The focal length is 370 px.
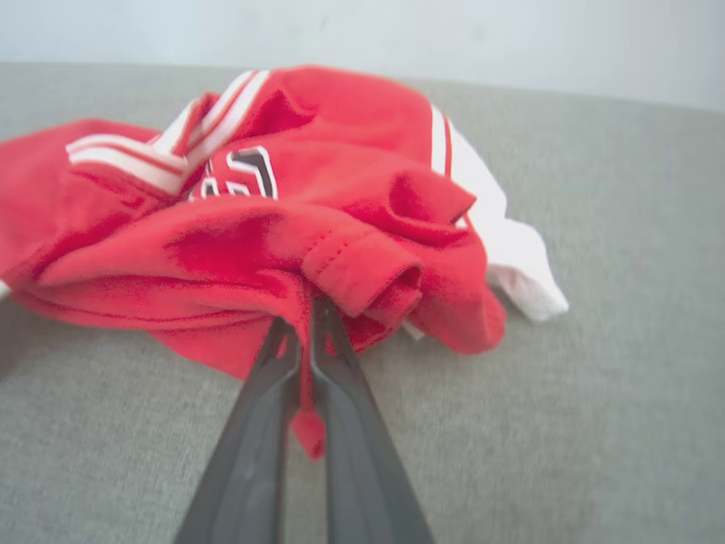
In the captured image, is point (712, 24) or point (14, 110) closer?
point (14, 110)

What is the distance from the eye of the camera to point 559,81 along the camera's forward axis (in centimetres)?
49.4

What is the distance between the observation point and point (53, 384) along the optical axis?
0.140m

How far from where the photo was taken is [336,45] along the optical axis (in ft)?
1.623

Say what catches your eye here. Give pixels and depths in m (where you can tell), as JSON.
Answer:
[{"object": "jersey", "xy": [227, 227]}, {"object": "table", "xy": [628, 301], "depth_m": 0.186}]

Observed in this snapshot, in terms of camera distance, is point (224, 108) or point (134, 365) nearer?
point (134, 365)

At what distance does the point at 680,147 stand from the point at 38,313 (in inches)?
16.43

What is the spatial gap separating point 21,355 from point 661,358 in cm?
28.7

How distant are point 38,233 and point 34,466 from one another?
0.092m

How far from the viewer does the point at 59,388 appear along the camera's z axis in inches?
5.48

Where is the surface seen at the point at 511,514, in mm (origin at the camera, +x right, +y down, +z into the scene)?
(53, 86, 128)

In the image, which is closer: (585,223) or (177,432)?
(177,432)

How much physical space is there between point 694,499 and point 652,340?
0.066 metres

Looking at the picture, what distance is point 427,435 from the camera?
0.141 metres

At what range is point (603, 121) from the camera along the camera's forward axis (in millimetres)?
304

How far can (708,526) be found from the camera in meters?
0.130

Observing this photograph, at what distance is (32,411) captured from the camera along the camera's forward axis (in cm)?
13.3

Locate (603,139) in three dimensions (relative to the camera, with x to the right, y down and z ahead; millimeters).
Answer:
(170, -93, 283)
